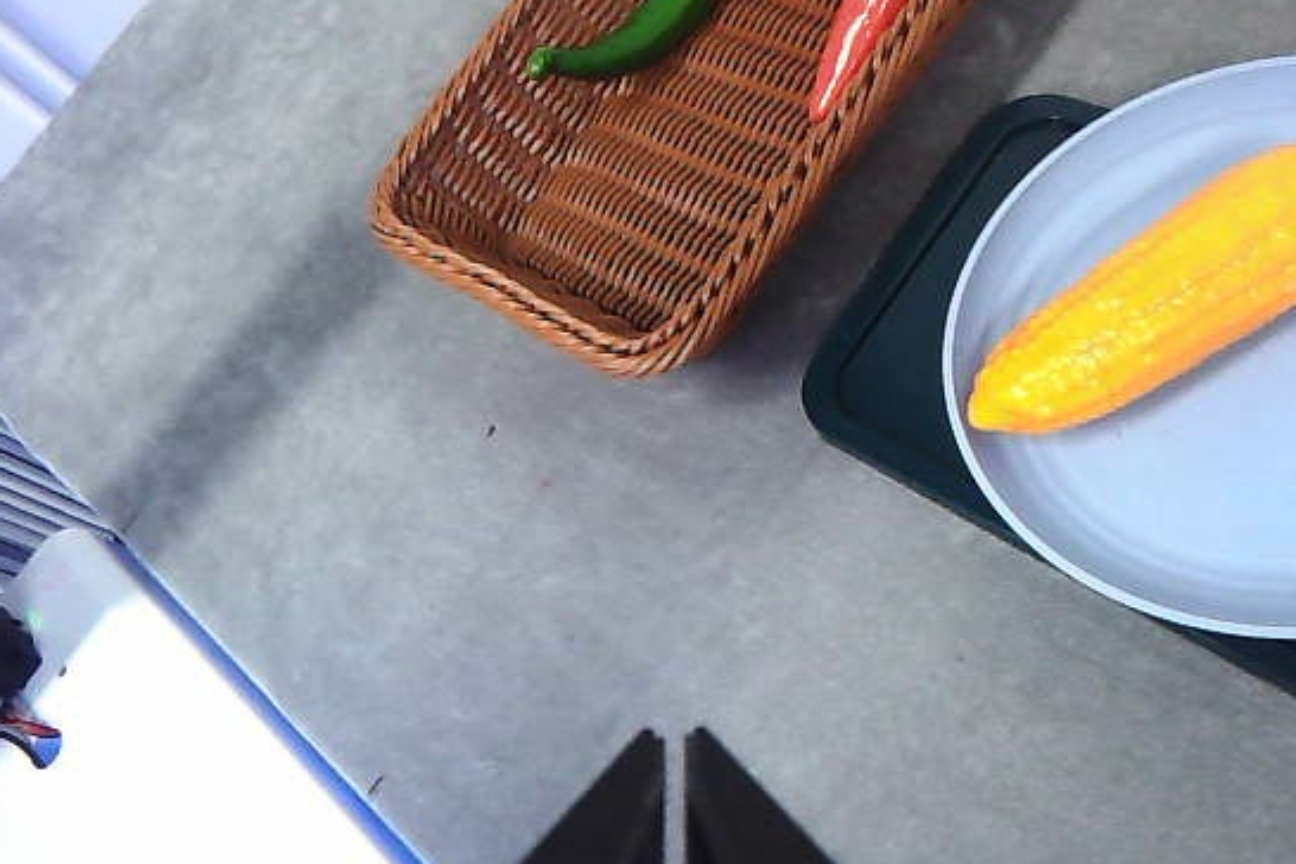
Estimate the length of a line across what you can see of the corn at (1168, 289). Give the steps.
True size ~ 4.2 cm
Edges: (1137, 239), (1209, 356)
Apparent size = sqrt((1209 - 1137)**2 + (356 - 239)**2) = 137 px
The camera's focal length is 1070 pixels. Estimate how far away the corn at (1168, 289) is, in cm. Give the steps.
Distance from the camera = focal length * true size / apparent size = 1070 * 4.2 / 137 = 32.8 cm
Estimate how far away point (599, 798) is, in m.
0.10
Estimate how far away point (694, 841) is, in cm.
9.8
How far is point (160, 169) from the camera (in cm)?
66.2
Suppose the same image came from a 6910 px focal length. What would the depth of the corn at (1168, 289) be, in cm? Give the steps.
Distance from the camera = focal length * true size / apparent size = 6910 * 4.2 / 137 = 211.8 cm
